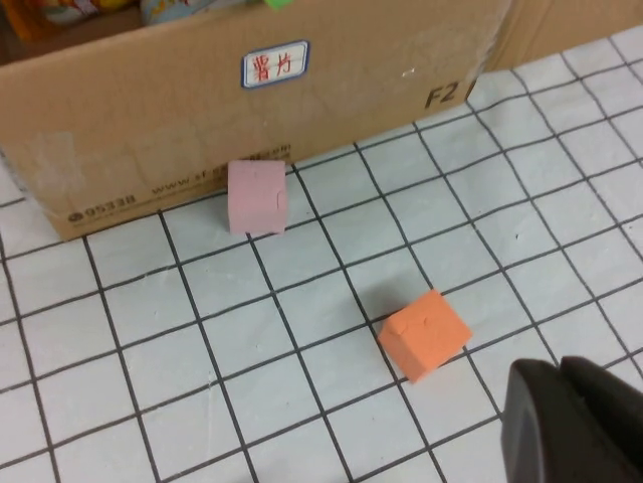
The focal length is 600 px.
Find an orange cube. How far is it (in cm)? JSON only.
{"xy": [425, 334], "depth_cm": 33.4}
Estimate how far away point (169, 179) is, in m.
0.365
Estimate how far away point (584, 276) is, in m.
0.391
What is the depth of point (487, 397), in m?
0.354
